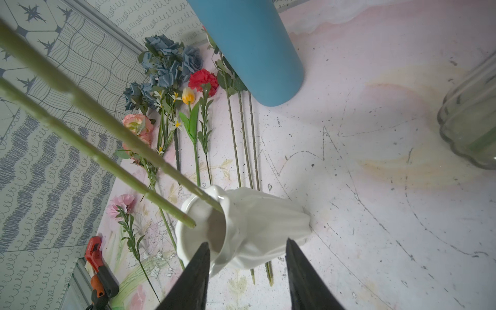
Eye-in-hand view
Using a heat-style depth colormap where near is light and far is dark, would the white vase seen at (247,235) or the yellow tulip seen at (188,94) be the lighter patch? Answer the yellow tulip seen at (188,94) or the white vase seen at (247,235).

the white vase

Trimming the image upward from its lower edge, which of the red carnation seen at (202,76) or the white vase seen at (247,235) is the first to be trimmed off?

the white vase

If someone denied that the yellow tulip seen at (188,94) is farther from the camera than the white vase seen at (247,235), would they be wrong or right?

wrong

